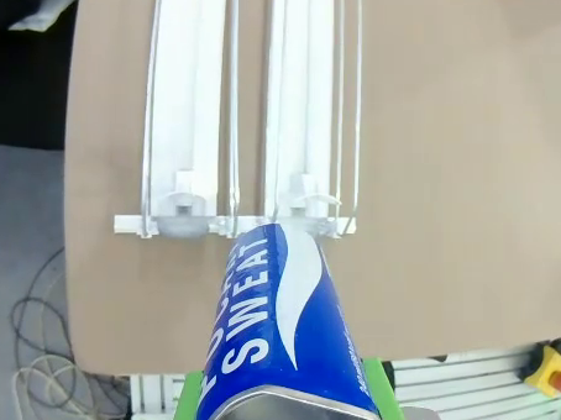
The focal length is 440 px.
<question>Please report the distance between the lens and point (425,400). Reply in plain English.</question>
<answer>I'd say 67.8 centimetres.</answer>
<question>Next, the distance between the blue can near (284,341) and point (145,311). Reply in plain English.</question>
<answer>Roughly 35.6 centimetres.</answer>
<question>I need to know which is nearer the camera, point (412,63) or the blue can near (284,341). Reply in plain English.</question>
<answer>The blue can near (284,341) sits closer.</answer>
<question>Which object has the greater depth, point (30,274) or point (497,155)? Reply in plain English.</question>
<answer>Point (30,274), by depth.</answer>
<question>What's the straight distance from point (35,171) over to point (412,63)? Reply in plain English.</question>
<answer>Roughly 116.3 centimetres in a straight line.</answer>
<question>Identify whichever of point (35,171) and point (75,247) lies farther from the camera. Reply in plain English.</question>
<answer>It would be point (35,171).</answer>
